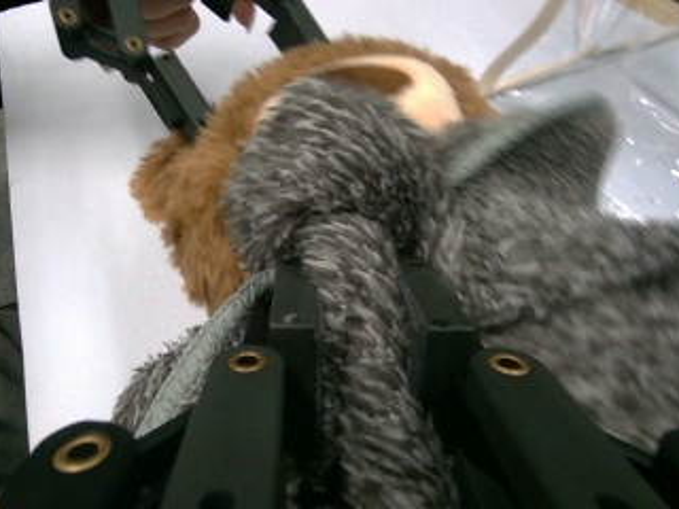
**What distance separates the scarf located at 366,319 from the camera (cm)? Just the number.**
8

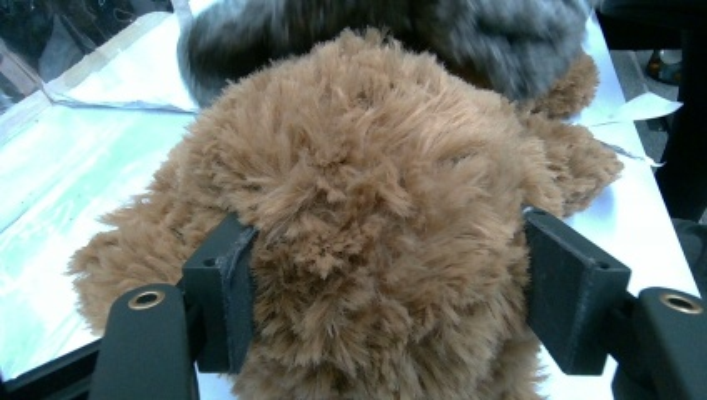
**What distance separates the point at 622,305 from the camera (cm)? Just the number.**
6

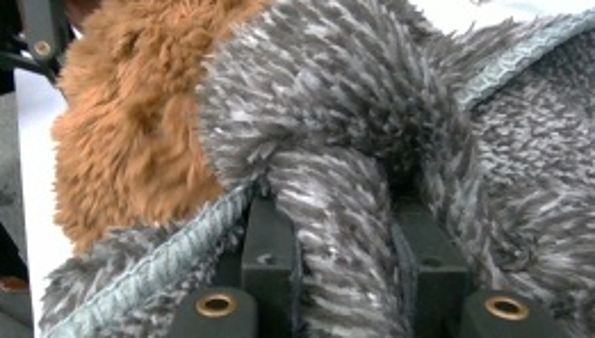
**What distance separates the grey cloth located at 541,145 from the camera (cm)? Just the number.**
12

